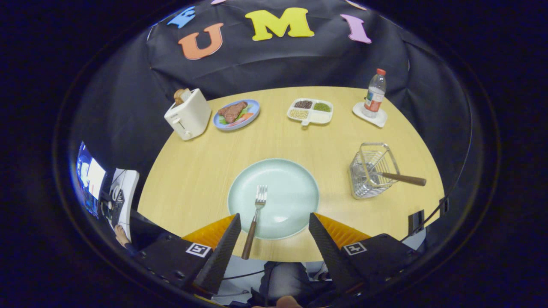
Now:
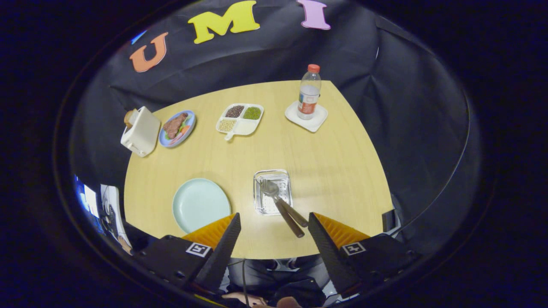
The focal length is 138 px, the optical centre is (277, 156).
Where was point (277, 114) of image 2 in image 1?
[345, 110]
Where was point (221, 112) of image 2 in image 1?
[289, 103]
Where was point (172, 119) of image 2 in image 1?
[229, 105]
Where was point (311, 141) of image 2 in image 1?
[380, 135]
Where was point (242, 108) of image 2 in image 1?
[310, 102]
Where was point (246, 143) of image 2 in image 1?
[322, 131]
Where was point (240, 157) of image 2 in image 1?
[320, 143]
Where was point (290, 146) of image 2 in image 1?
[365, 137]
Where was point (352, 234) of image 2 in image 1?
on the gripper
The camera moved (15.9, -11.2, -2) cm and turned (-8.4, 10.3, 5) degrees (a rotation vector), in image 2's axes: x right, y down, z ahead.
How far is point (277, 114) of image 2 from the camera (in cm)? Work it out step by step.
Match in image 1: (345, 110)
Lens distortion: too large to triangulate
Depth by eye ≈ 48.4 cm
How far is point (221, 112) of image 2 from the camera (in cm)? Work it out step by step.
Match in image 1: (289, 103)
Lens distortion: too large to triangulate
Depth by eye ≈ 51.9 cm
